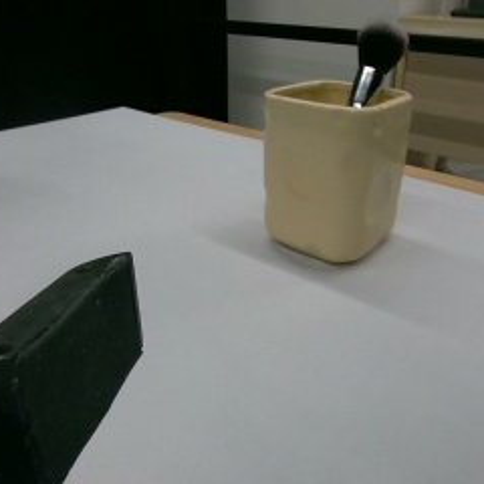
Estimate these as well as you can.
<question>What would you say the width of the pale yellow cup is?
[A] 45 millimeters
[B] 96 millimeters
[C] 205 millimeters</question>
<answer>[B] 96 millimeters</answer>
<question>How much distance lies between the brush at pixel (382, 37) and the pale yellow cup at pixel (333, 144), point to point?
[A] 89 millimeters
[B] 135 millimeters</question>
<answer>[A] 89 millimeters</answer>
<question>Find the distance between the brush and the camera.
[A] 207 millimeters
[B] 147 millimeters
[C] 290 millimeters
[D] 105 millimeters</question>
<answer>[C] 290 millimeters</answer>
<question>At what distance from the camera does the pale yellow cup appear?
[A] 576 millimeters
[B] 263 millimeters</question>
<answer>[B] 263 millimeters</answer>
